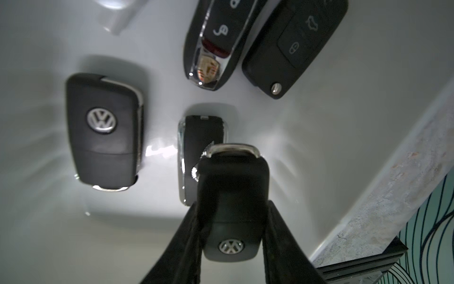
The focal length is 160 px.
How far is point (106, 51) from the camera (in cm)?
8.7
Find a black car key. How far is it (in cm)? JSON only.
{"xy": [301, 24], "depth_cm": 8.8}
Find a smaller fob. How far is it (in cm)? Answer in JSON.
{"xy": [202, 131], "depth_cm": 9.7}
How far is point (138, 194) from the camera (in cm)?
12.3
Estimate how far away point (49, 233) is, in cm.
11.1
